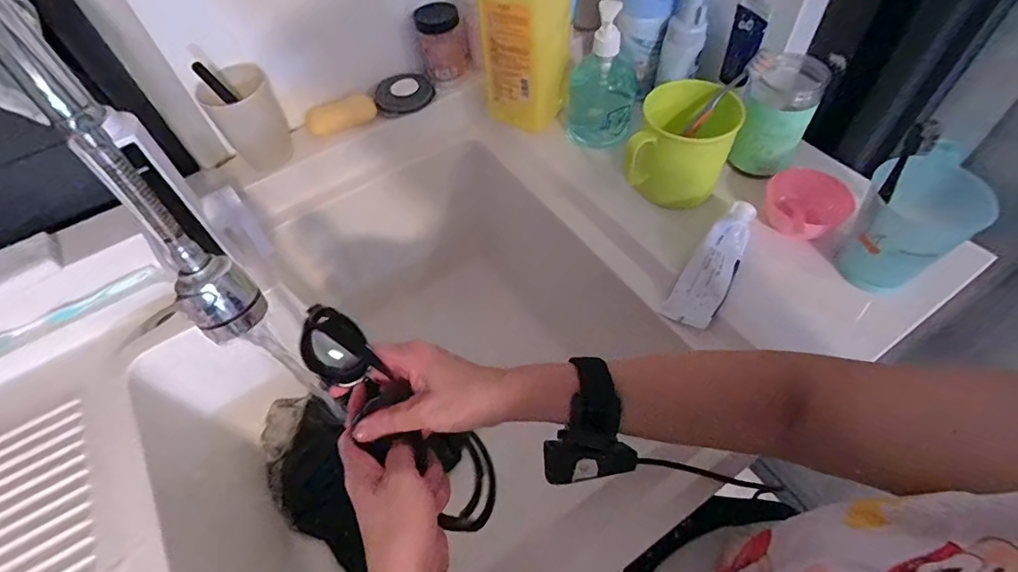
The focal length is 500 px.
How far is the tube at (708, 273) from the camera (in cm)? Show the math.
Opposite edges: (751, 204), (680, 323)
Real size ≈ 14.8 cm
Size in pixels = sqrt((751 - 680)^2 + (323 - 204)^2) = 139 px
Depth = focal length * real size / size in pixels = 500 * 14.8 / 139 = 53.2 cm
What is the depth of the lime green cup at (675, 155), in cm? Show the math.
Opposite edges: (708, 81), (656, 205)
Real size ≈ 15.2 cm
Size in pixels = sqrt((708 - 656)^2 + (205 - 81)^2) = 134 px
Depth = focal length * real size / size in pixels = 500 * 15.2 / 134 = 56.7 cm
